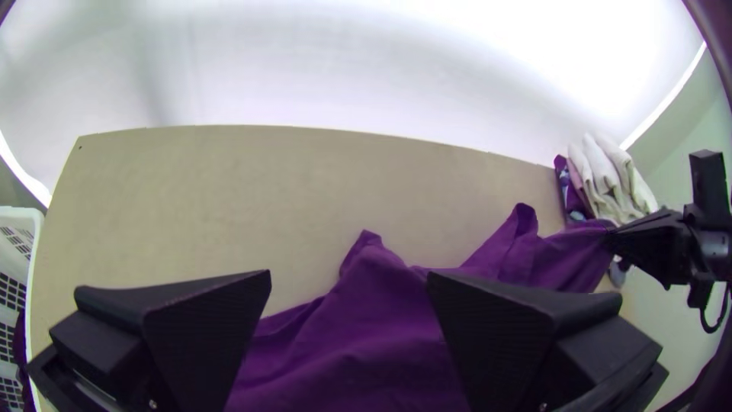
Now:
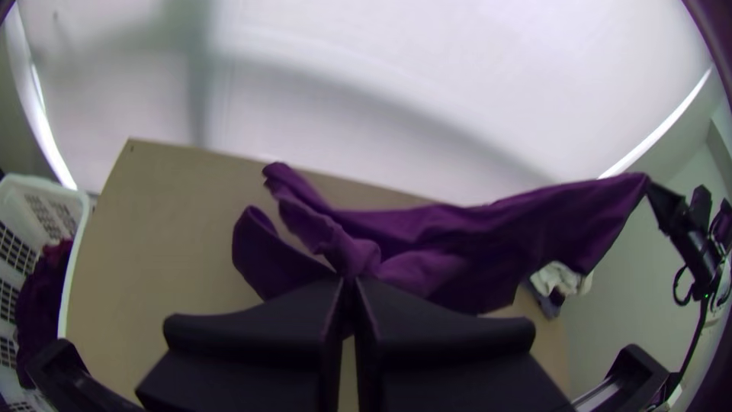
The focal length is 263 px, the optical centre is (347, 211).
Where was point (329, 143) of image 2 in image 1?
[326, 90]
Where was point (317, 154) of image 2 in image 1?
[314, 110]
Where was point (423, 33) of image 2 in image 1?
out of view
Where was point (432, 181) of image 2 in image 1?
[468, 130]
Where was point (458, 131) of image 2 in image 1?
[494, 57]
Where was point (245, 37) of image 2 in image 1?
out of view
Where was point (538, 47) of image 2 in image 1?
out of view
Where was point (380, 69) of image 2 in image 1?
out of view
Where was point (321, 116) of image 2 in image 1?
[307, 53]
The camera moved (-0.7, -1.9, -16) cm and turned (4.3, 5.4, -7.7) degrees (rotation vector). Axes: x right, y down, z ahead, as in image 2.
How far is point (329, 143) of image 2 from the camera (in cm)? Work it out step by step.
Same point in image 1: (326, 90)
Lens distortion: too large to triangulate
Estimated depth ≈ 55.6 cm
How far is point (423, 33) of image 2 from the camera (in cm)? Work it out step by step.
Same point in image 1: out of view, so can't triangulate
Estimated depth ≈ 33.8 cm
